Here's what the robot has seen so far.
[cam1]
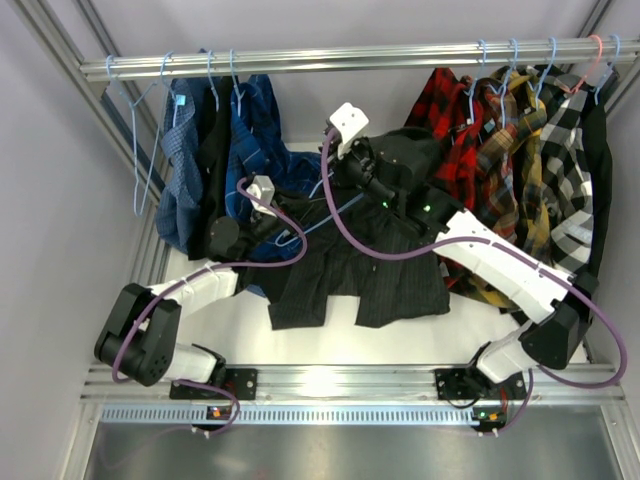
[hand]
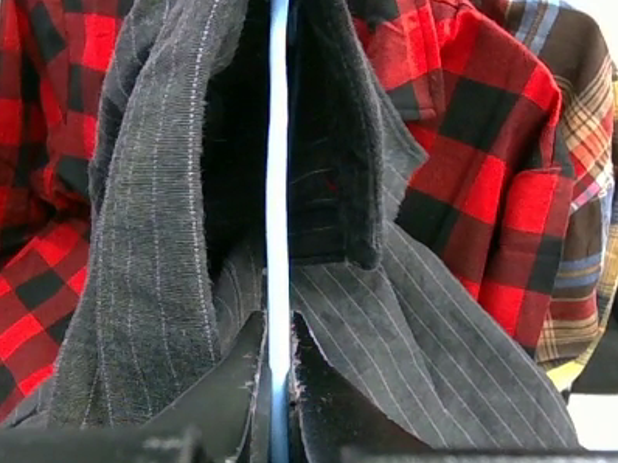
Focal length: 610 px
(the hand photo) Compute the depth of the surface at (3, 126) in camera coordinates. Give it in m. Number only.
0.494

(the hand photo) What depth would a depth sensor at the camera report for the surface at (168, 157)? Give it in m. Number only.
0.121

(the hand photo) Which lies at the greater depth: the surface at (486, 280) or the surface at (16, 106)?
surface at (16, 106)

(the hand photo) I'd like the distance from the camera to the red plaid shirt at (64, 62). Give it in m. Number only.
0.470

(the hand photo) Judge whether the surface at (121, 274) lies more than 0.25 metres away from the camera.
no

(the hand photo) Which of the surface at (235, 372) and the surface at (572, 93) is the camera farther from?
surface at (572, 93)

